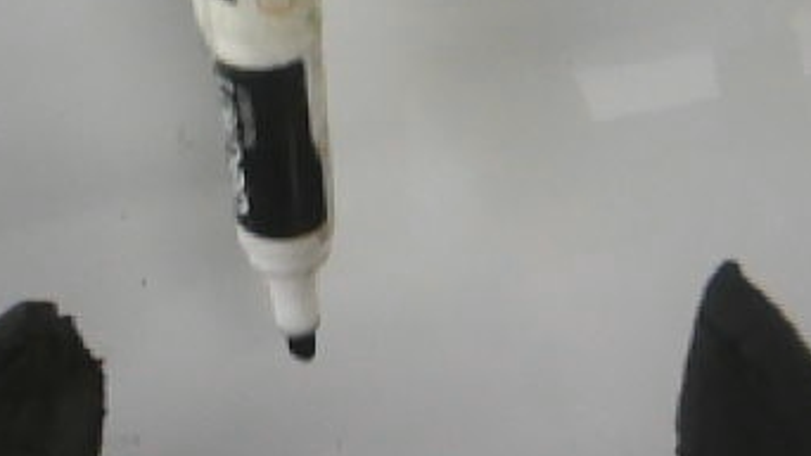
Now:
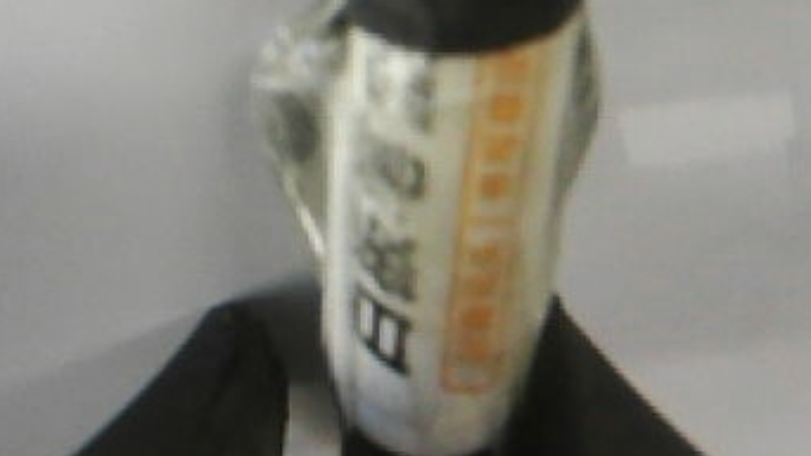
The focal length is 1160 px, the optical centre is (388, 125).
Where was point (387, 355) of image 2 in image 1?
out of view
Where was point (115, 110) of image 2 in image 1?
out of view
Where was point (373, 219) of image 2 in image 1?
out of view
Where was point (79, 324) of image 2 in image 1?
[38, 34]
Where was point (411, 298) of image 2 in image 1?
out of view
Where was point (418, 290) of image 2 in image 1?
out of view
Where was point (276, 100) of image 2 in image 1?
out of view
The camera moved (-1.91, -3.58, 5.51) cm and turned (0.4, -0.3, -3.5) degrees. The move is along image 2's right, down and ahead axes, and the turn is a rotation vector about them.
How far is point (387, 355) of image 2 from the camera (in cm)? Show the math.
Match in image 1: out of view, so can't triangulate
Depth ~ 9.2 cm
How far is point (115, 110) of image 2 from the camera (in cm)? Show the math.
Match in image 1: out of view, so can't triangulate
Depth ~ 10.6 cm
